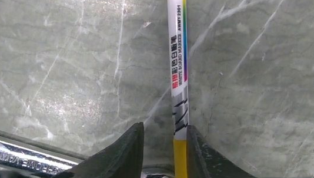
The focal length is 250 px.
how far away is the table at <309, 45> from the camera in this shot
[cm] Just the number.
16.0
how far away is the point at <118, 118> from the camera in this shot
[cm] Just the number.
16.5
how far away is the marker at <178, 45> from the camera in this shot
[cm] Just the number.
15.0
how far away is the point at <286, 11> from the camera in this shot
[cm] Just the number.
15.5
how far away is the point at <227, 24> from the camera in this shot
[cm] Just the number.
15.5
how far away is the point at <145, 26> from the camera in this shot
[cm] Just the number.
15.4
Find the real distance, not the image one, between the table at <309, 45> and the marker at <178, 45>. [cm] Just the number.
8.8
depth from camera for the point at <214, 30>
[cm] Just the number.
15.6
